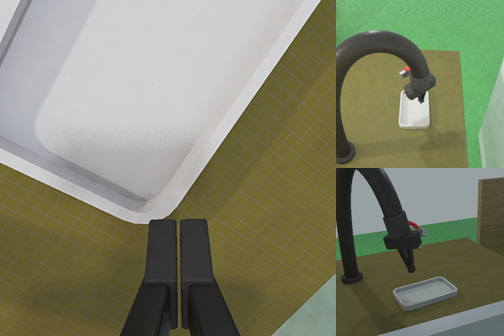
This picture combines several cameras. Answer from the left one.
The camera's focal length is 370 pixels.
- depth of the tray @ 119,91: 0.212 meters.
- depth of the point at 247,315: 0.296 meters.
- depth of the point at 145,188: 0.237 meters.
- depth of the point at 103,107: 0.214 meters.
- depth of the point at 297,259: 0.280 meters.
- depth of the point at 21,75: 0.202 meters.
